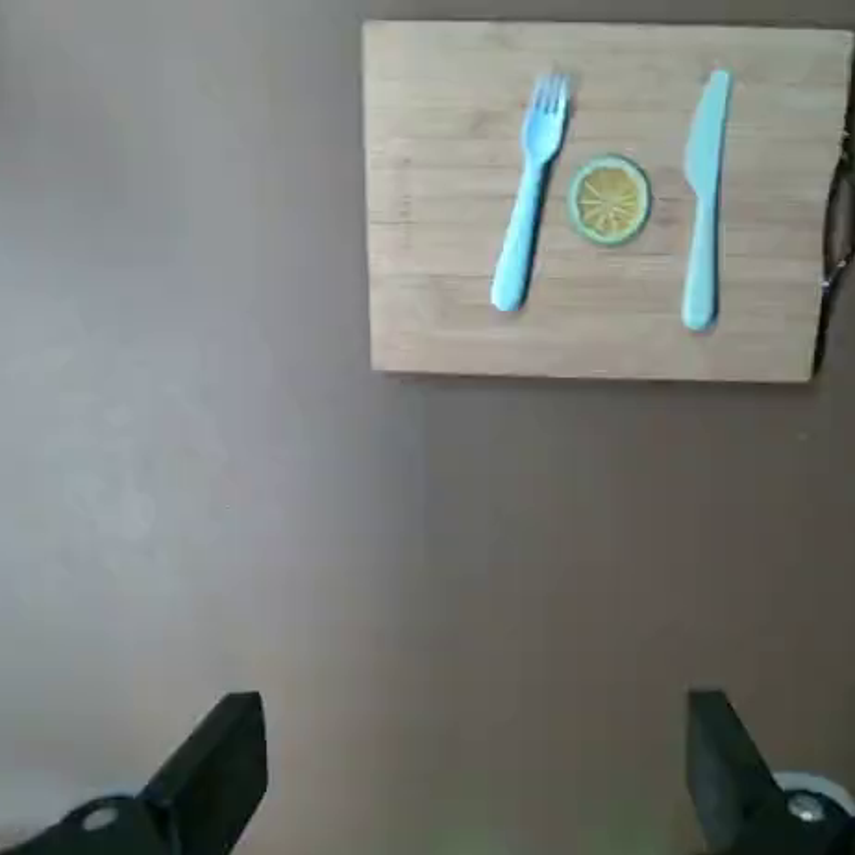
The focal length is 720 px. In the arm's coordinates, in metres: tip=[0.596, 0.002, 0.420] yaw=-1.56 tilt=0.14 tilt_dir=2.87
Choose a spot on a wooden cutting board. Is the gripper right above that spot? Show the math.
Wooden cutting board: at (445, 278)
Spot straight below the gripper: (531, 385)
Offset right in the picture ≈ -0.061 m
Offset up in the picture ≈ 0.082 m
Picture right, in the arm's axes = (cos(yaw), sin(yaw)) = (cos(-1.56), sin(-1.56)) = (0.011, -1.000)
Picture up, in the arm's axes = (-sin(yaw), cos(yaw)) = (1.000, 0.011)
Move = offset right × picture right + offset up × picture up = -0.061 × (0.011, -1.000) + 0.082 × (1.000, 0.011) = (0.081, 0.062) m
Target = tip + move = (0.596, 0.002) + (0.081, 0.062) = (0.677, 0.064) m
Distance to move = √(0.081² + 0.062²) = 0.102 m
Lined up (within 0.02 m)? 0.102 ≥ 0.02, so no
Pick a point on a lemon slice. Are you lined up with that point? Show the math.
Lemon slice: at (613, 200)
Spot straight below the gripper: (531, 385)
Offset right in the picture ≈ 0.059 m
Offset up in the picture ≈ 0.134 m
Picture right, in the arm's axes = (cos(yaw), sin(yaw)) = (cos(-1.56), sin(-1.56)) = (0.011, -1.000)
Picture up, in the arm's axes = (-sin(yaw), cos(yaw)) = (1.000, 0.011)
Move = offset right × picture right + offset up × picture up = 0.059 × (0.011, -1.000) + 0.134 × (1.000, 0.011) = (0.135, -0.058) m
Target = tip + move = (0.596, 0.002) + (0.135, -0.058) = (0.731, -0.056) m
Distance to move = √(0.135² + (-0.058)²) = 0.147 m
Lined up (within 0.02 m)? 0.147 ≥ 0.02, so no
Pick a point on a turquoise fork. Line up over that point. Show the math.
Turquoise fork: at (526, 193)
Spot straight below the gripper: (531, 385)
Offset right in the picture ≈ -0.001 m
Offset up in the picture ≈ 0.140 m
Picture right, in the arm's axes = (cos(yaw), sin(yaw)) = (cos(-1.56), sin(-1.56)) = (0.011, -1.000)
Picture up, in the arm's axes = (-sin(yaw), cos(yaw)) = (1.000, 0.011)
Move = offset right × picture right + offset up × picture up = -0.001 × (0.011, -1.000) + 0.140 × (1.000, 0.011) = (0.140, 0.003) m
Target = tip + move = (0.596, 0.002) + (0.140, 0.003) = (0.736, 0.005) m
Distance to move = √(0.140² + 0.003²) = 0.140 m
Lined up already (within 0.02 m)? 0.140 ≥ 0.02, so no
